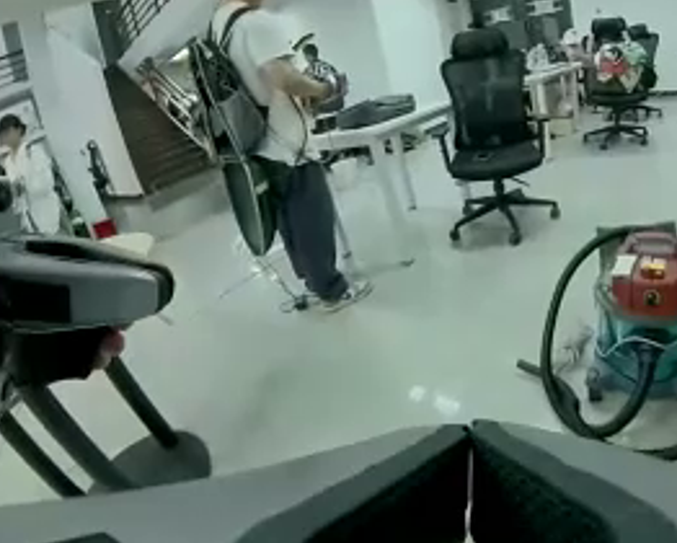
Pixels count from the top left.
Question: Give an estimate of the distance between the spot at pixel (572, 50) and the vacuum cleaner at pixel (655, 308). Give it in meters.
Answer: approximately 4.80 m

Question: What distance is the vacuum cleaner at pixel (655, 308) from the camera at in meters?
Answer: approximately 0.75 m

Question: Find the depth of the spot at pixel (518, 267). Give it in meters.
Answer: approximately 1.77 m

